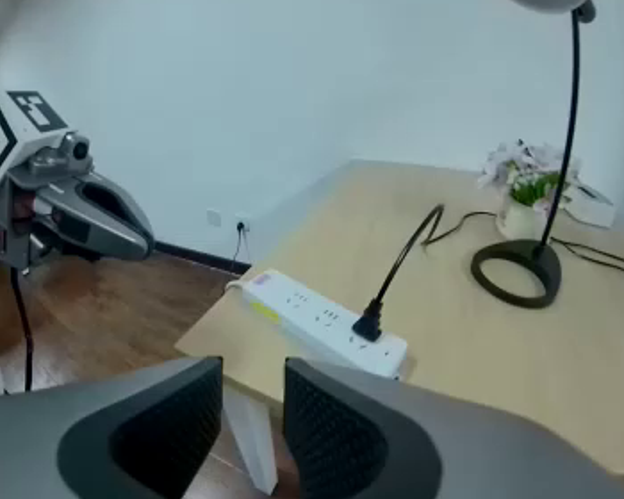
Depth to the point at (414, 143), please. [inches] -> It's roughly 37.1 in from the lens.
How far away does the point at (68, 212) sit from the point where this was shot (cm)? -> I'd estimate 15.2 cm.
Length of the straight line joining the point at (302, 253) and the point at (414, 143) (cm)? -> The distance is about 73.6 cm.
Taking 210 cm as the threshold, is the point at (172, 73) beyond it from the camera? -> no
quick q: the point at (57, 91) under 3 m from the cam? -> yes
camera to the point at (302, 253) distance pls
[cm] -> 46.0 cm or so.
